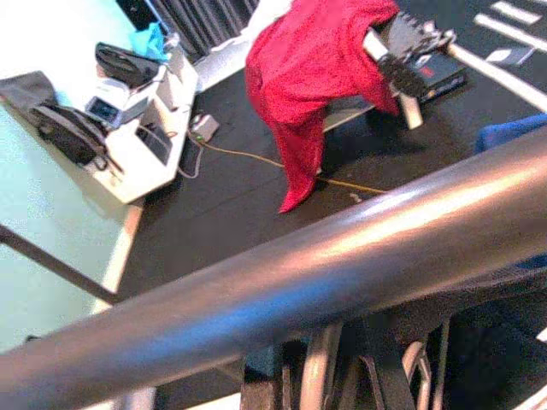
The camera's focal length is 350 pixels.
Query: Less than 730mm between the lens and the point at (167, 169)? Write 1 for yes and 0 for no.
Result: 0
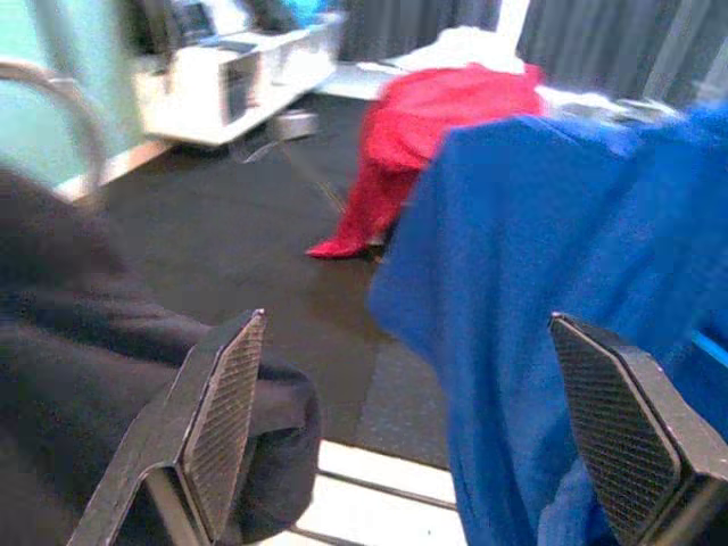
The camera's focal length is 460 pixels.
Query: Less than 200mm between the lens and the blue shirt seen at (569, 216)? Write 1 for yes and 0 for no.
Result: 0
